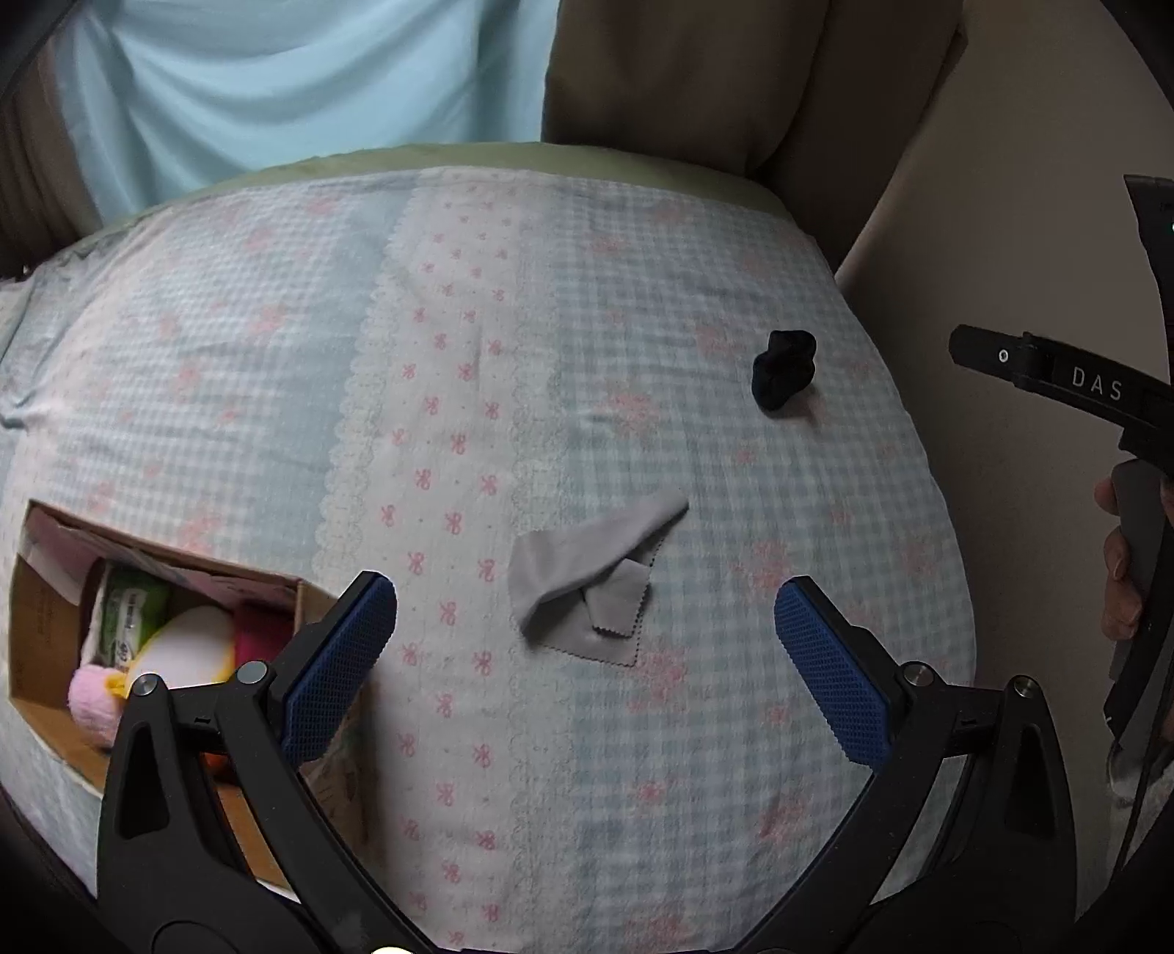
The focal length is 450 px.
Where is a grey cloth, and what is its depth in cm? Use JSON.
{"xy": [577, 584], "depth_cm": 26.6}
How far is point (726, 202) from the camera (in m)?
0.536
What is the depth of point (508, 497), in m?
0.307
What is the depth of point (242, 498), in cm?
27.4
